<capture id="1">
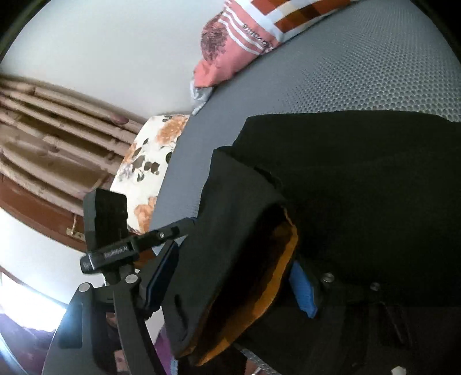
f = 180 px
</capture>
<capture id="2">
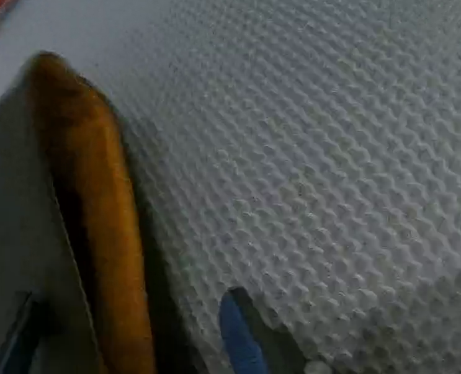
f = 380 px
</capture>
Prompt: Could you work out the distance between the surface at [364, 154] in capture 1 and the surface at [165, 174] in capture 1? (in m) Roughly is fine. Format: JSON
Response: {"estimate_m": 0.65}

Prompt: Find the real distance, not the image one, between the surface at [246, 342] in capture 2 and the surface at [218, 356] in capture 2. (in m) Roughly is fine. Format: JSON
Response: {"estimate_m": 0.03}

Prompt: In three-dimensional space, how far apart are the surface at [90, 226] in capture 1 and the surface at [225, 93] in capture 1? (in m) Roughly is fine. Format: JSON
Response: {"estimate_m": 0.43}

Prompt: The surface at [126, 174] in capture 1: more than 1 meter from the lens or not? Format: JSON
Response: {"estimate": false}

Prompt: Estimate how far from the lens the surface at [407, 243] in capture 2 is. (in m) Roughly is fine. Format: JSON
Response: {"estimate_m": 0.10}

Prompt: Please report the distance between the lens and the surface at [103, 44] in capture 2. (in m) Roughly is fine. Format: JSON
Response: {"estimate_m": 0.21}

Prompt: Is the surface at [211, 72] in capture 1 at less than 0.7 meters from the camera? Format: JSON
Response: {"estimate": true}

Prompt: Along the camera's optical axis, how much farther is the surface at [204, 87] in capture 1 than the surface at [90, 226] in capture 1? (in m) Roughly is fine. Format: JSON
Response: {"estimate_m": 0.33}

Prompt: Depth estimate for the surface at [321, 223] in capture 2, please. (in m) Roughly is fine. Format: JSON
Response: {"estimate_m": 0.12}

